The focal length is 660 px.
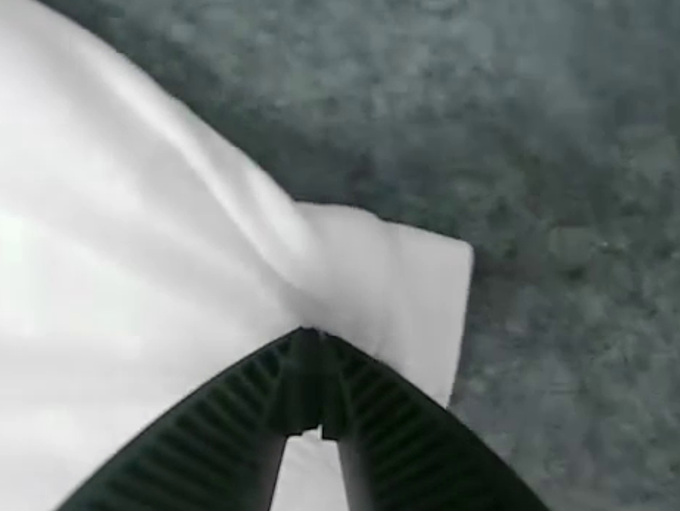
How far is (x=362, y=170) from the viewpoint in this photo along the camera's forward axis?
11.0cm

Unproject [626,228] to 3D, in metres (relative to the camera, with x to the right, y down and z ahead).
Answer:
(0.049, -0.005, 0.111)

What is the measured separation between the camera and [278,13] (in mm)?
100

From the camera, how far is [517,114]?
104 millimetres

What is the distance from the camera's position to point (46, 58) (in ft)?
0.336

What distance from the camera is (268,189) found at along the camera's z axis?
0.359 ft

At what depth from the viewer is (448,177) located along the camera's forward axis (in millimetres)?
110

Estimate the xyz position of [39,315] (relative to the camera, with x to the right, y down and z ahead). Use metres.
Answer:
(-0.055, 0.011, 0.125)

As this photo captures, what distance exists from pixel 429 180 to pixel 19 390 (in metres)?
0.089

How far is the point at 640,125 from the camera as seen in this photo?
4.07 inches

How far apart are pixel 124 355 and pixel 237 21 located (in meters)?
0.066

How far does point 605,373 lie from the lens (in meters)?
0.125

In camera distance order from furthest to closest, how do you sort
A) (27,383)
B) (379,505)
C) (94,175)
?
(27,383) → (94,175) → (379,505)

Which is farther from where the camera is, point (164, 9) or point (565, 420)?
point (565, 420)

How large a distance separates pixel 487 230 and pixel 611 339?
33 mm

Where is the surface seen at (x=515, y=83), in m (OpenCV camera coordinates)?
(0.027, -0.027, 0.102)

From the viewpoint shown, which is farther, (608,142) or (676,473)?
(676,473)

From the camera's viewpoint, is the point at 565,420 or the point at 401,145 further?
the point at 565,420

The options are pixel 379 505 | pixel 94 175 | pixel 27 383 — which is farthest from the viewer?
pixel 27 383

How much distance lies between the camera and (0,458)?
5.52 inches

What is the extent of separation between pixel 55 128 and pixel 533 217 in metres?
0.079

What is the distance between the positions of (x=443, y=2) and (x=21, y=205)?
7.7cm
